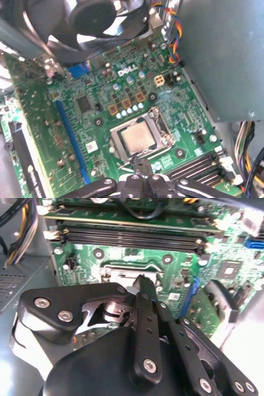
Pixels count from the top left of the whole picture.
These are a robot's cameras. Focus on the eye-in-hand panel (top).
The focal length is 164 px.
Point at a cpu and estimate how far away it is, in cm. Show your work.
Pixel: (138, 137)
Edge pixels: (125, 143), (150, 131)
Apparent size = sqrt((150 - 125)^2 + (143 - 131)^2) = 28 px
Physical size ≈ 3.3 cm
Distance from the camera = focal length * physical size / apparent size = 164 * 3.3 / 28 = 19.3 cm
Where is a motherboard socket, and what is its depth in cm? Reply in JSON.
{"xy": [161, 124], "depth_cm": 20.2}
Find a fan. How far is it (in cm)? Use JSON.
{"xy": [95, 17], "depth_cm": 11.9}
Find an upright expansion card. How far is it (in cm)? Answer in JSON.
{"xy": [24, 136], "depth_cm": 13.7}
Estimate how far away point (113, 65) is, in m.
0.220
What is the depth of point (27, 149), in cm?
13.6
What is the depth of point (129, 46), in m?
0.224
